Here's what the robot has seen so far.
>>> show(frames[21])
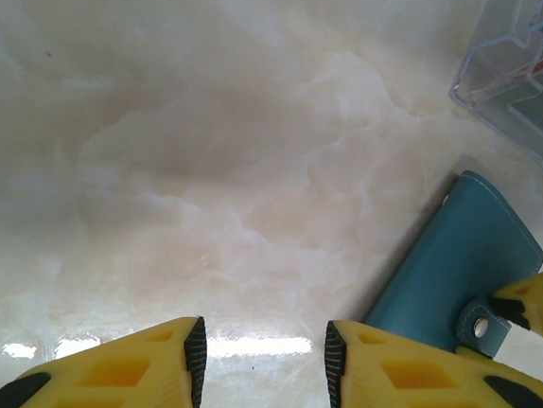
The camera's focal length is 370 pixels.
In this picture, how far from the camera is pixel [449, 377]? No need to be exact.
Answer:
64 millimetres, roughly.
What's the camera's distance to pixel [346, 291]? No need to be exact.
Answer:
It's 160 millimetres away.
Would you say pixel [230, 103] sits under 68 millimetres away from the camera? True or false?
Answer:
False
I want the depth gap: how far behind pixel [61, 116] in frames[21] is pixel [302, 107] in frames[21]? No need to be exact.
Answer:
Looks like 29 millimetres.
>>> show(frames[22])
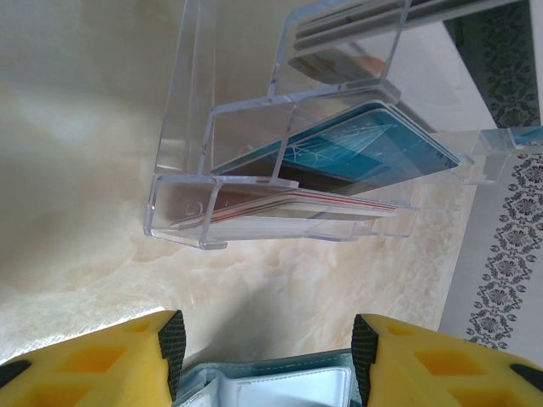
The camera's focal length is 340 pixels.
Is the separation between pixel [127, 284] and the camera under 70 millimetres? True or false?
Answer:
False
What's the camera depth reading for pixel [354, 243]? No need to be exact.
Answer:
Depth: 254 millimetres.
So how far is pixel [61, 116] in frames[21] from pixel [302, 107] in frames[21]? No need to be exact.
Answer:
Somewhere around 78 millimetres.
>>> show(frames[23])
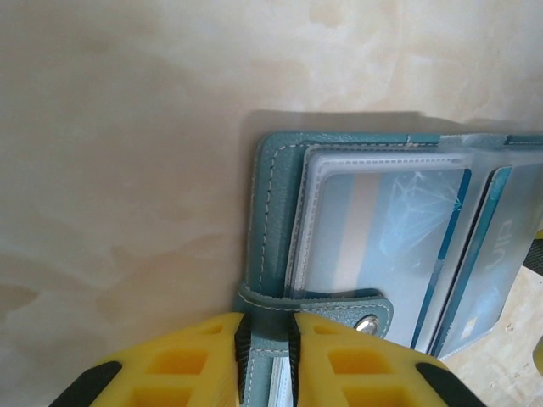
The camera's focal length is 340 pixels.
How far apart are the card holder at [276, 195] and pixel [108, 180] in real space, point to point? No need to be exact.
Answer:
Around 37 millimetres, point to point.
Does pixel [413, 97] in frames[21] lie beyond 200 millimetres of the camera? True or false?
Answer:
False
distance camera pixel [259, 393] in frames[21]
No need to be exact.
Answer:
Close to 153 millimetres.
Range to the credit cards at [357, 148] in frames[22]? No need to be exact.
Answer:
It's roughly 96 millimetres from the lens.
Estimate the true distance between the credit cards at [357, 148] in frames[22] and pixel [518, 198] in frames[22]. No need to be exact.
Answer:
Around 664 millimetres, point to point.
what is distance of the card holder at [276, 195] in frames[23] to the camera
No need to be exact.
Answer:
81 millimetres or so.
